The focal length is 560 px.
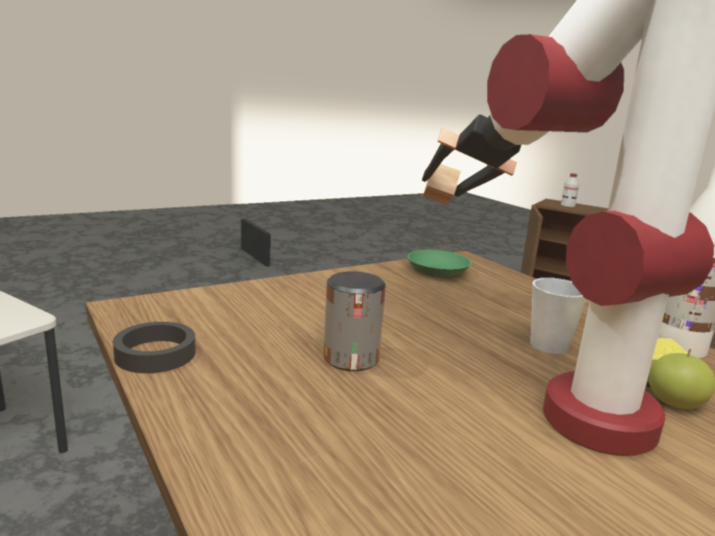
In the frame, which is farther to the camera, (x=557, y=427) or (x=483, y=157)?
(x=483, y=157)

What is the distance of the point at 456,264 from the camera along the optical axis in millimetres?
1116

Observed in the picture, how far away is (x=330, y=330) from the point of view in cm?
69.0

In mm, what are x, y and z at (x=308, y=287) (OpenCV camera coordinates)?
(-85, 33, 972)

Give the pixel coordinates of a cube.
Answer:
(441, 184)

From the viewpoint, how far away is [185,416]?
582mm

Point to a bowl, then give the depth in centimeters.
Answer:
(439, 262), 113.3 centimeters

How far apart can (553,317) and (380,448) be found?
340 mm

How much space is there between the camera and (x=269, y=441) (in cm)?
55.1

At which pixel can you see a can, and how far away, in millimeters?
[353,320], 671 millimeters

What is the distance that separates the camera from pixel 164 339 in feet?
2.428

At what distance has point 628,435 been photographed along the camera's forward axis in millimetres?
555

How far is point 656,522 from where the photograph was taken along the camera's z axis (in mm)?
480

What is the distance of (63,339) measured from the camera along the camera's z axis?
2.517m

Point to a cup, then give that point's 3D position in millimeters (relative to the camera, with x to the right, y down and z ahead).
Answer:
[554, 314], at (268, 64, 759)

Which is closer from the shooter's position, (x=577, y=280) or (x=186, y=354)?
(x=577, y=280)

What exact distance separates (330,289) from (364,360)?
0.098 metres

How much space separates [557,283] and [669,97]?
37.0cm

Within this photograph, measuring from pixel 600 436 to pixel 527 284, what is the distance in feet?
1.727

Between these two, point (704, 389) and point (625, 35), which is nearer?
point (625, 35)

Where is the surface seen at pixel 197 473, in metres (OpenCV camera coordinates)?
(-0.143, 0.184, 0.501)
